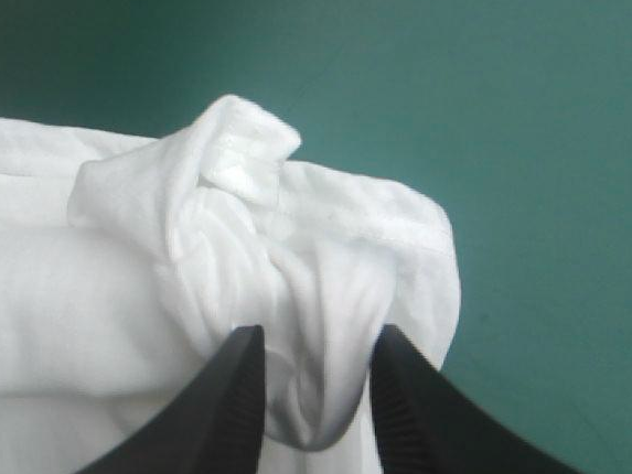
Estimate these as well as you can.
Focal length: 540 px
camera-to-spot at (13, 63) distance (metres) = 0.19
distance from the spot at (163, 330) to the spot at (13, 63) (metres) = 0.12
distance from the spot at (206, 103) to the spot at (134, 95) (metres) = 0.03
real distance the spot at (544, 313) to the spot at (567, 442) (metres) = 0.05
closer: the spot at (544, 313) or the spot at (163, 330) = spot at (163, 330)
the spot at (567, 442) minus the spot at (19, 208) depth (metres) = 0.03
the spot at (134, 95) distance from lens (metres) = 0.20
